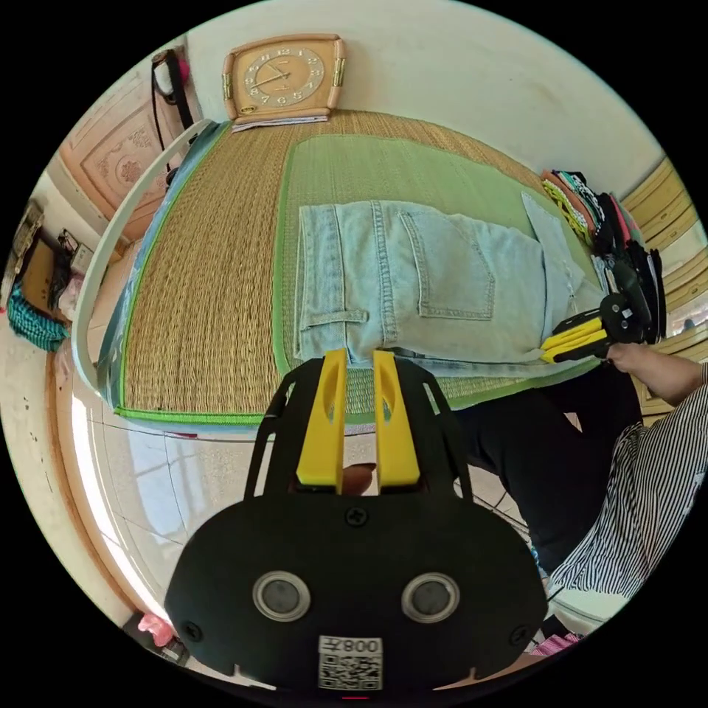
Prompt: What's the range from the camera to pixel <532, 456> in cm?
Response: 24.2

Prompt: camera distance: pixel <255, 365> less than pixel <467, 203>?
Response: Yes.

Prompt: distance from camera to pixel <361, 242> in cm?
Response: 28.2

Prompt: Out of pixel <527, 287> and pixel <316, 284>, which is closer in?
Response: pixel <316, 284>

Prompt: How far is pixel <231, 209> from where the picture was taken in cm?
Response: 30.8

